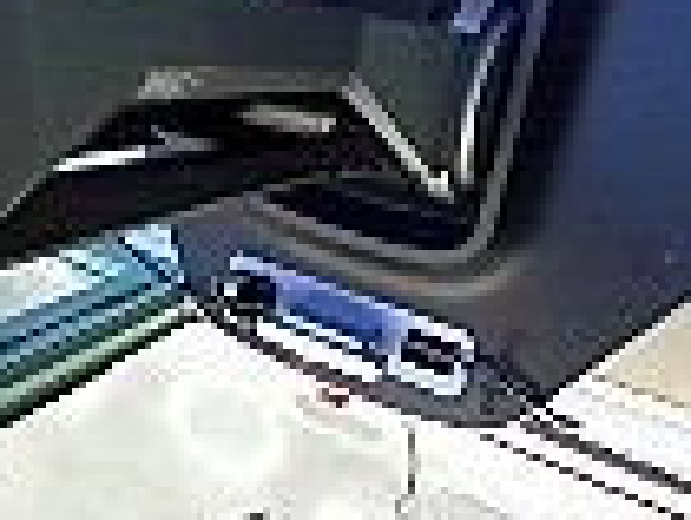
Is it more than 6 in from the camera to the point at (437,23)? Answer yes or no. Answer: yes
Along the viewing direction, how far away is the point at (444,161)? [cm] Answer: From the lens, the point at (444,161) is about 33.2 cm away.
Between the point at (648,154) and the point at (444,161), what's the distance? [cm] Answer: The Euclidean distance from the point at (648,154) to the point at (444,161) measures 12.3 cm.
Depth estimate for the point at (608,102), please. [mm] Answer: The range from the camera to the point at (608,102) is 349 mm.
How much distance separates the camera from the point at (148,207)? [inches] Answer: The point at (148,207) appears at a camera distance of 7.7 in.
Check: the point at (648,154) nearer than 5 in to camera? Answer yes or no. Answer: no
